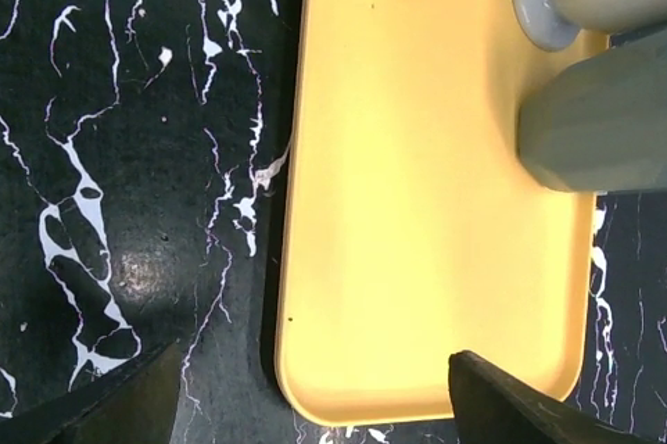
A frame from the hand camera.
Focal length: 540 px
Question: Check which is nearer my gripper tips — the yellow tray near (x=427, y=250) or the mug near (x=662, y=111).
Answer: the yellow tray

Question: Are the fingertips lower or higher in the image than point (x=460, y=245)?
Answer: lower

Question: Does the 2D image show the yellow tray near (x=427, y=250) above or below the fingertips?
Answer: above

